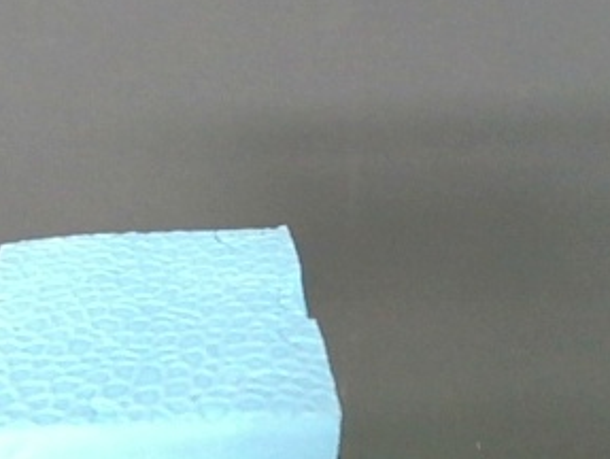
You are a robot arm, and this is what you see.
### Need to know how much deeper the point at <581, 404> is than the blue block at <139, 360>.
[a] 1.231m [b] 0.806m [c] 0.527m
[c] 0.527m

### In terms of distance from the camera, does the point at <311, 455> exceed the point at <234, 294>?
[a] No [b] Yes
[a] No

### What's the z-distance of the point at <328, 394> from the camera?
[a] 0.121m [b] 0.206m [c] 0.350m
[a] 0.121m

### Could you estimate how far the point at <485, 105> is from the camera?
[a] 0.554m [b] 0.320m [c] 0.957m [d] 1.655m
[a] 0.554m

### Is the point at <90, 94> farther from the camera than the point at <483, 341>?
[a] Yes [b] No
[b] No

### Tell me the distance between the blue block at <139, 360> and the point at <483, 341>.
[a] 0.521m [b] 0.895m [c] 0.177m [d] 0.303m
[a] 0.521m

